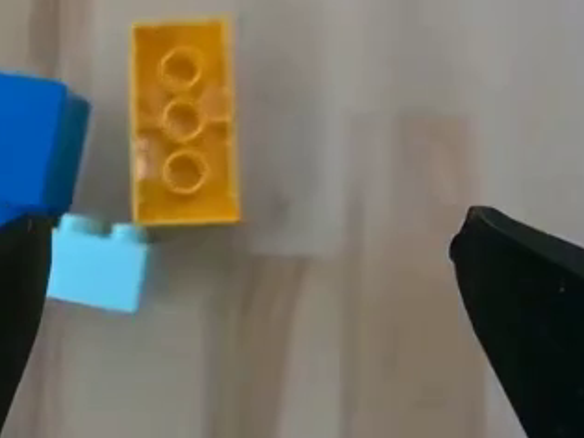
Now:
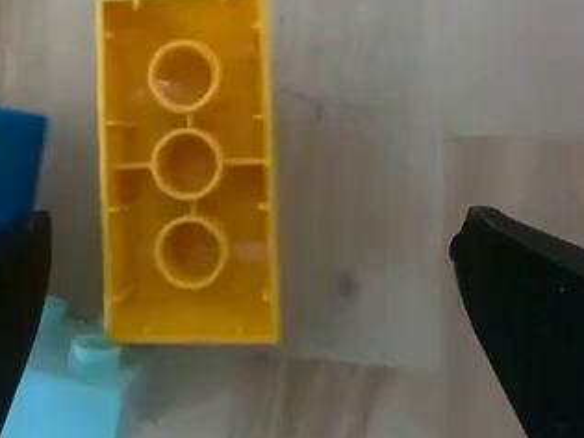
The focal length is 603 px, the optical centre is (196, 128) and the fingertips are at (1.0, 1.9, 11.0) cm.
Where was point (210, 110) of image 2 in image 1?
[195, 90]
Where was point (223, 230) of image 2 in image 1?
[204, 158]
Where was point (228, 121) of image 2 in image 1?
[206, 96]
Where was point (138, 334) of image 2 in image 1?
[153, 219]
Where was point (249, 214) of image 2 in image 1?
[219, 148]
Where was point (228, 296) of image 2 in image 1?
[208, 197]
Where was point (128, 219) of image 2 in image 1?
[146, 154]
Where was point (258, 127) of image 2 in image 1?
[224, 100]
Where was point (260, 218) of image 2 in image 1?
[226, 149]
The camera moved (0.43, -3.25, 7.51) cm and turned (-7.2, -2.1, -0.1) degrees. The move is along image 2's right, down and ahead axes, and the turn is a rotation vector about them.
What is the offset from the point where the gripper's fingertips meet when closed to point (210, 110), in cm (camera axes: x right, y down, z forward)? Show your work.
Same point in image 1: (195, 90)
Lens distortion: small
Without the rotation = (195, 90) rotated by (7.2, 2.1, 0.1) degrees = (217, 13)
Shift in y = 13 - 110 = -97 px
Pixels from centre = 13 - 128 = -115 px
Depth = (focal length · move down - pixels from centre · move ahead) / shift = (603 · (-3.25) - (-115) · 7.51) / (-97) = (-1959.75 - (-863.65)) / (-97) = -1096.1 / (-97) = 11.3 cm
Right of the camera = (x - centre x) · depth / focal length = (210 - 196) · 11.3 / 603 = 0.3 cm
Down from the camera = (y - centre y) · depth / focal length = (110 - 128) · 11.3 / 603 = -0.3 cm
Offset = (right, down, depth) - fingertips = (0.3, -0.3, 11.3) - (1.0, 1.9, 11.0) = (-0.7, -2.2, 0.3) cm
Between the fingers? no
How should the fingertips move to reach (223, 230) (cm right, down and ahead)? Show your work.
Same point in image 1: (204, 158)
Lens distortion: small
Without the rotation = (204, 158) rotated by (7.2, 2.1, 0.1) degrees = (226, 82)
Shift in y = 82 - 230 = -148 px
Pixels from centre = 82 - 128 = -46 px
Depth = (focal length · move down - pixels from centre · move ahead) / shift = (603 · (-3.25) - (-46) · 7.51) / (-148) = (-1959.75 - (-345.46)) / (-148) = -1614.29 / (-148) = 10.9 cm
Right of the camera = (x - centre x) · depth / focal length = (223 - 196) · 10.9 / 603 = 0.5 cm
Down from the camera = (y - centre y) · depth / focal length = (230 - 128) · 10.9 / 603 = 1.8 cm
Offset = (right, down, depth) - fingertips = (0.5, 1.8, 10.9) - (1.0, 1.9, 11.0) = (-0.5, -0.1, -0.1) cm
Between the fingers? yes
